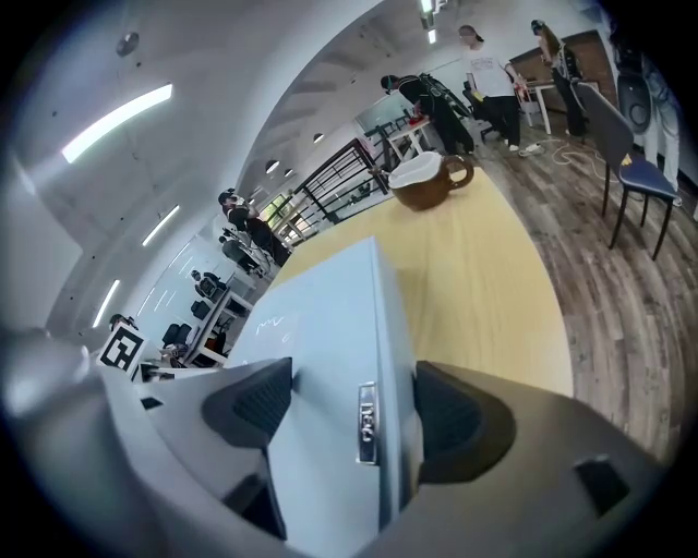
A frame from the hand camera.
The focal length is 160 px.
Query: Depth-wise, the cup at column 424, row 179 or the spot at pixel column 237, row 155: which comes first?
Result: the cup at column 424, row 179
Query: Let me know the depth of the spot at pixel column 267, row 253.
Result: 2.08 meters
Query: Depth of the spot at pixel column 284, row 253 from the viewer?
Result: 2.18 meters
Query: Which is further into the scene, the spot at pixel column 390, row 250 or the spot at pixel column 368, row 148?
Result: the spot at pixel column 368, row 148
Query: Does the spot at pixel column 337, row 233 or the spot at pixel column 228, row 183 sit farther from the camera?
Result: the spot at pixel column 228, row 183
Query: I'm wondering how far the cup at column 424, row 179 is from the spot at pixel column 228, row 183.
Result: 4.98 meters
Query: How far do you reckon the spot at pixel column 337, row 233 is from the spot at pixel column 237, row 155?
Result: 3.88 meters
